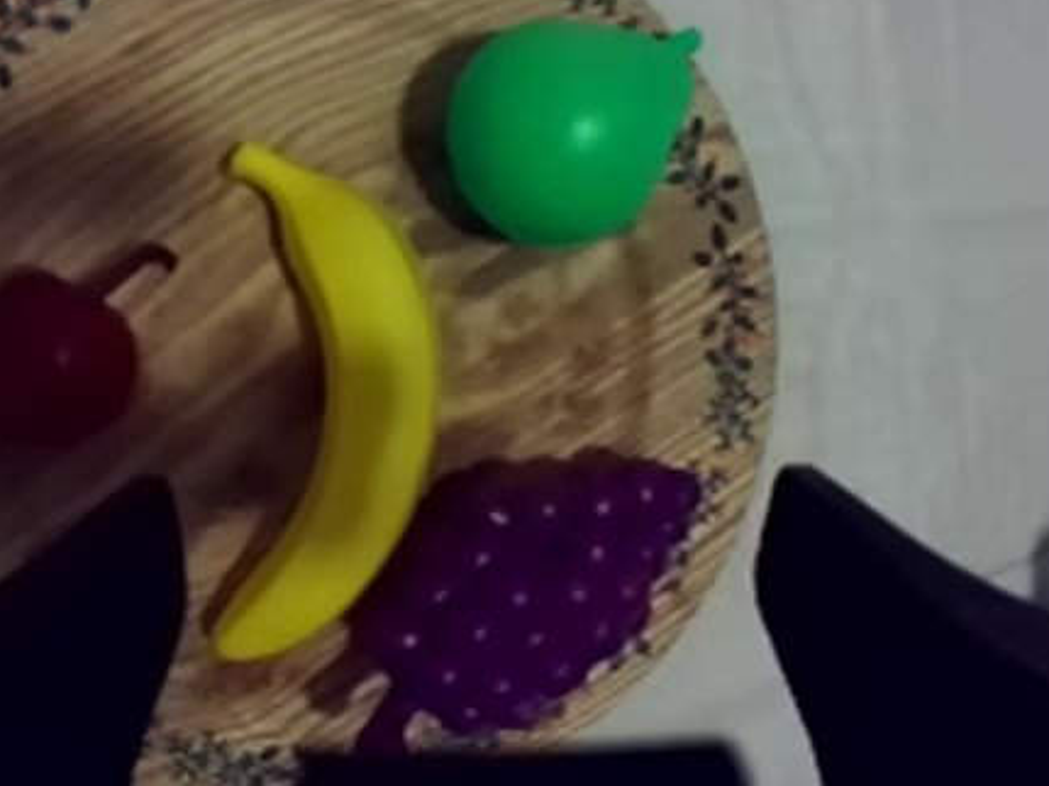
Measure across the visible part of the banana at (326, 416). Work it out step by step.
Real span ≈ 13.5 cm
Endpoints: (320, 628), (334, 182)
Span in pixels = √((334 − 320)² + (628 − 182)²) = 446 px
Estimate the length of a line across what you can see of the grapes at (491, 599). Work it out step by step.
Real span ≈ 9.5 cm
Endpoints: (352, 613), (655, 584)
Span in pixels = √((655 − 352)² + (613 − 584)²) = 304 px
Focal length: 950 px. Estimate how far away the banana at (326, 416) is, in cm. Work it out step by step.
Depth = focal length × real span / span in pixels = 950 × 13.5 / 446 = 28.8 cm
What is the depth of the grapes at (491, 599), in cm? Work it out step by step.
Depth = focal length × real span / span in pixels = 950 × 9.5 / 304 = 29.7 cm
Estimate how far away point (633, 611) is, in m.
0.284
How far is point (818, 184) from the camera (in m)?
0.364
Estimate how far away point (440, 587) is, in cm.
27.6
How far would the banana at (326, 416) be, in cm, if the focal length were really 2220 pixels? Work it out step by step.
Depth = focal length × real span / span in pixels = 2220 × 13.5 / 446 = 67.2 cm
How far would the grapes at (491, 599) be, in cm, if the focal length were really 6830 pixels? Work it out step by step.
Depth = focal length × real span / span in pixels = 6830 × 9.5 / 304 = 213.4 cm
